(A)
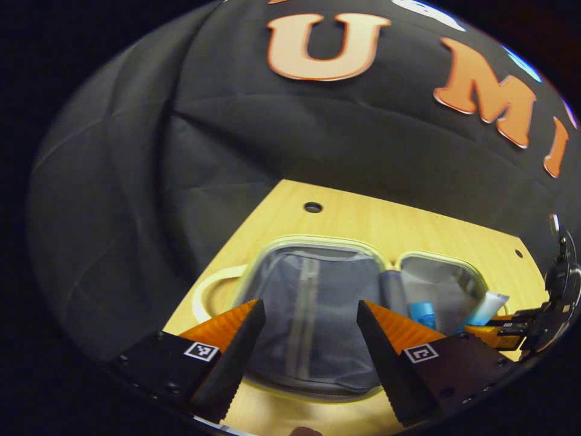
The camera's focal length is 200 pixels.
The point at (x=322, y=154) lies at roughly 542 mm from the camera.
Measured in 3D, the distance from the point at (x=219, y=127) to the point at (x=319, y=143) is 341 mm.
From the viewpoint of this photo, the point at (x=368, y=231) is 475 mm away.
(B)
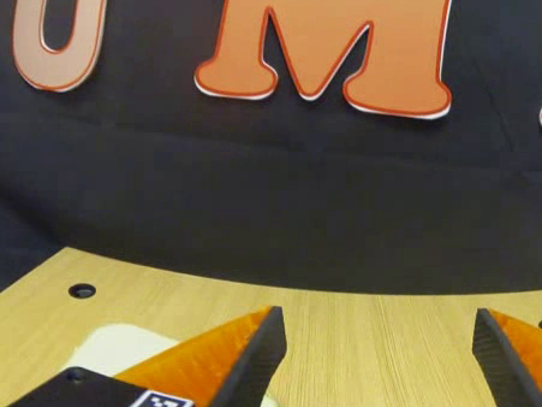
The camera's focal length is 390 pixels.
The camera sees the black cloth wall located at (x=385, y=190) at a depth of 605 mm.
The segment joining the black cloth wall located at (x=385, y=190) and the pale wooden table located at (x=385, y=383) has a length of 355 mm.
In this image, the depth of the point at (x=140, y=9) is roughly 531 mm.
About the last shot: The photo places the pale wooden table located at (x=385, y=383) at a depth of 516 mm.
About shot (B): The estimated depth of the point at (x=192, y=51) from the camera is 548 mm.
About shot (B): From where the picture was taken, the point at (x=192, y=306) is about 693 mm away.
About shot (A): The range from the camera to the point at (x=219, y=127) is 557 mm.
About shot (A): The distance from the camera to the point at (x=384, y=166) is 507 mm.
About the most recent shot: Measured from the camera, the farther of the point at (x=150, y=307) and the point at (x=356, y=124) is the point at (x=150, y=307).
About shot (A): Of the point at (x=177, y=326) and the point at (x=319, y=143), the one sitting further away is the point at (x=319, y=143).
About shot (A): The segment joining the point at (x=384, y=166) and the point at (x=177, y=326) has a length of 650 mm.
